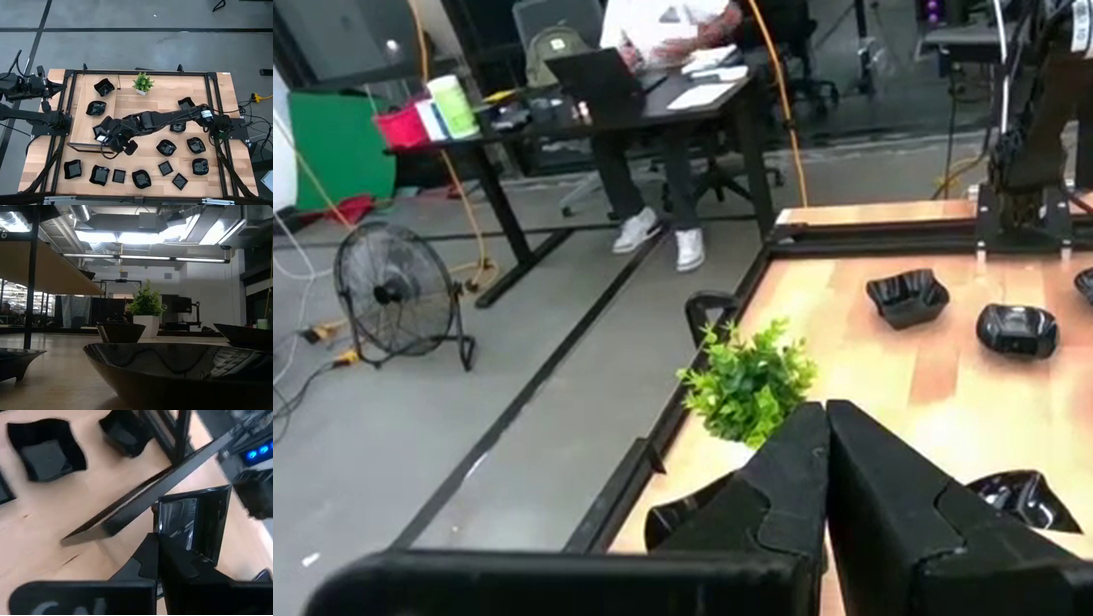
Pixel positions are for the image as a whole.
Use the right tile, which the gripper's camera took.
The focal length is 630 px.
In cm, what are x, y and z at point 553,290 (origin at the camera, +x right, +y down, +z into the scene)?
(-54.3, -7.7, 277.3)

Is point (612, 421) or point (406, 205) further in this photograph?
point (406, 205)

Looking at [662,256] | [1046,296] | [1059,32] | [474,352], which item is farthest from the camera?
[662,256]

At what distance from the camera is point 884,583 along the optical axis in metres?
0.066

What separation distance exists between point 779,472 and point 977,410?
603mm

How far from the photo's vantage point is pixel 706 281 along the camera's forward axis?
2.502 meters

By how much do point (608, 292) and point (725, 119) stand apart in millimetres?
838

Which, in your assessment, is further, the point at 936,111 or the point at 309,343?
the point at 936,111

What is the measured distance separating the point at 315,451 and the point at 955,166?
2.766m

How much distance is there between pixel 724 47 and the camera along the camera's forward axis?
243.2cm

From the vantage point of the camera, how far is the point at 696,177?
2845 millimetres

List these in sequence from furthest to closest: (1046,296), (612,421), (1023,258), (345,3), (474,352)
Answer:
(345,3)
(474,352)
(612,421)
(1023,258)
(1046,296)

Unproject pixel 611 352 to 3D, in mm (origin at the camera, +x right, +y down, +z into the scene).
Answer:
(-243, 153, 2244)

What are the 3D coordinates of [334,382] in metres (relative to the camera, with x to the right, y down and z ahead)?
(-1.309, 0.286, 2.559)

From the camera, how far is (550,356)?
2317mm

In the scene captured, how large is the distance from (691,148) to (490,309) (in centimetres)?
108.1

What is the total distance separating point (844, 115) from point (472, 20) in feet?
7.042

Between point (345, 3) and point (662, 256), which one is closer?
point (662, 256)

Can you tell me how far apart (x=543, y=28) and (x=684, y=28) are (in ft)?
3.472

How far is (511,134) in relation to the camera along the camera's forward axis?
7.445 feet

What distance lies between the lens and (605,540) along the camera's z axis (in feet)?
1.930

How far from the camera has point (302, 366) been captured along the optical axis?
275.6cm

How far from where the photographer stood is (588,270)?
9.361 feet
